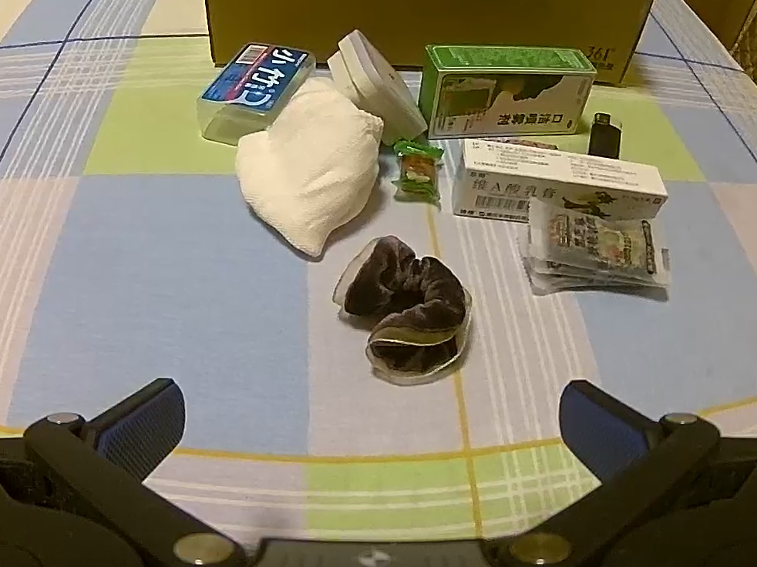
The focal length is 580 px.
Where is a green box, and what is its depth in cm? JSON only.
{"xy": [476, 88], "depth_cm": 35.5}
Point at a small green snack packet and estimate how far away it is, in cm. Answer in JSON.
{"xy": [420, 174], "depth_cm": 33.8}
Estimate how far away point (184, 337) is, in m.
0.272
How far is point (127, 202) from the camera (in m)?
0.324
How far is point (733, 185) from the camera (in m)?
0.386
